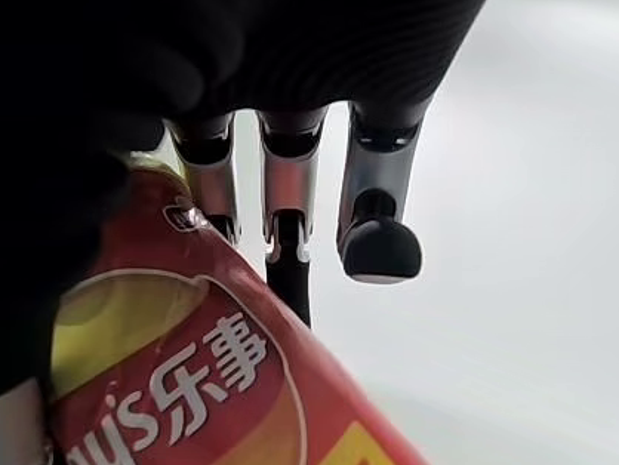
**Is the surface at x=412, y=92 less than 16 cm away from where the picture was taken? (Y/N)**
Y

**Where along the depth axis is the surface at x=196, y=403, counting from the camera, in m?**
approx. 0.078 m

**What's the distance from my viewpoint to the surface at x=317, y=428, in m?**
approx. 0.084 m

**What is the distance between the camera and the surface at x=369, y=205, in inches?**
approx. 5.3 in

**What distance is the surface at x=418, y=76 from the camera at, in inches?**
approx. 3.5 in

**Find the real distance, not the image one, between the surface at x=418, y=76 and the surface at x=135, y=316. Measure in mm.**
approx. 67 mm

